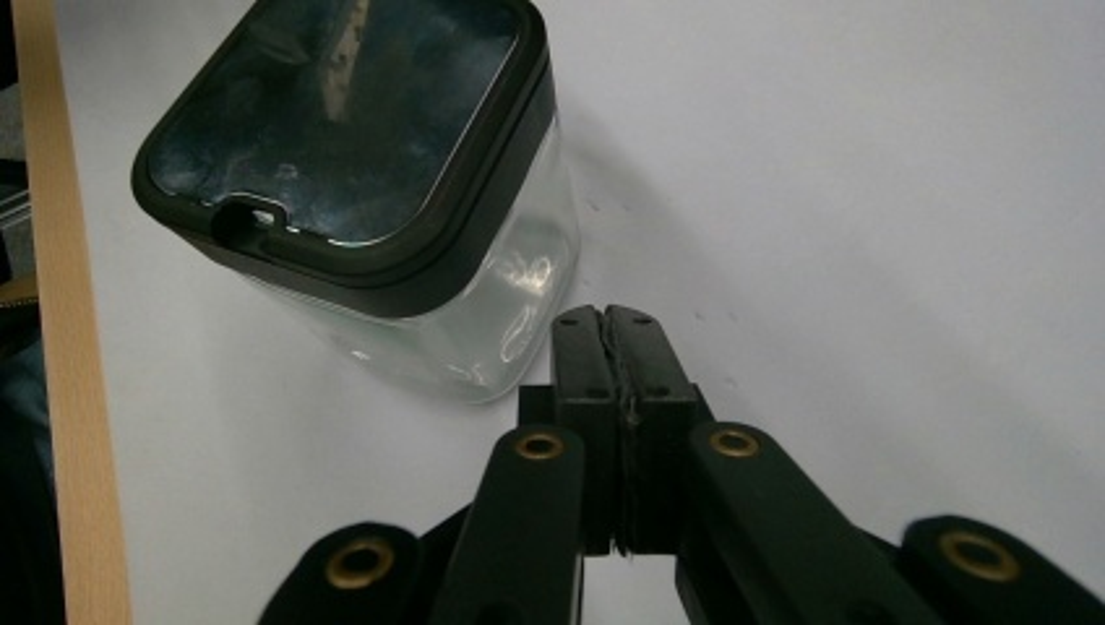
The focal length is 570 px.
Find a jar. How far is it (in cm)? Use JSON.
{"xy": [379, 196], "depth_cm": 10.8}
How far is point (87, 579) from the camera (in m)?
0.184
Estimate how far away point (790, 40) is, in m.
0.217
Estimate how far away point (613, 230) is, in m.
0.194
